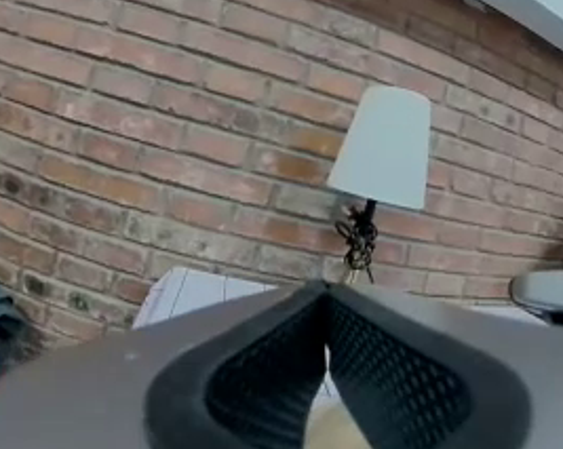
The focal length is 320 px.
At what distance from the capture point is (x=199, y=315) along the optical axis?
98mm

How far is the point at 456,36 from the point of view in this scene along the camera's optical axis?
54.9 cm

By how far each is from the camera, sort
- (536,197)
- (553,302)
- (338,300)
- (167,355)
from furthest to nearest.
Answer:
1. (536,197)
2. (553,302)
3. (338,300)
4. (167,355)

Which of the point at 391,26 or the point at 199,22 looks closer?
the point at 199,22

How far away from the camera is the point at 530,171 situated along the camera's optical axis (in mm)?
663

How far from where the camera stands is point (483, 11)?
1.769 ft

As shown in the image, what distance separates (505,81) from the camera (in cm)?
59.2

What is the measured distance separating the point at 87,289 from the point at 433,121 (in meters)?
0.76

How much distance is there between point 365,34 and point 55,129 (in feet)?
2.01

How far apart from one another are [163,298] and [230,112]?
0.32 m

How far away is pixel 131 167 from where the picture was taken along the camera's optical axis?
535 millimetres

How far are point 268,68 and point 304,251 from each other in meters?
0.35

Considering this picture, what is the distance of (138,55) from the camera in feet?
1.59

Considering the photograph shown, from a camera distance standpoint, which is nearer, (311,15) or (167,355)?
(167,355)

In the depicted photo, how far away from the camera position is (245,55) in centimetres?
50.8

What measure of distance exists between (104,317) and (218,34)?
0.57 metres

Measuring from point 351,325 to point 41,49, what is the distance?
2.202 ft

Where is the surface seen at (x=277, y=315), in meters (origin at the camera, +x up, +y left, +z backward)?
(-0.027, 0.001, -0.098)

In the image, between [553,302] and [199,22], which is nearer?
[553,302]

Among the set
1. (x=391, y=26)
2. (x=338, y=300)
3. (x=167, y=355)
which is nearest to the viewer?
(x=167, y=355)

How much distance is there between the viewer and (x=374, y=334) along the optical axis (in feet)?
0.30

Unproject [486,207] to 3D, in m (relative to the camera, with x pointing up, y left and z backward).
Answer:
(0.017, -0.470, -0.664)

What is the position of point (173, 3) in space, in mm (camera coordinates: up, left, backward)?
(381, 205, -466)
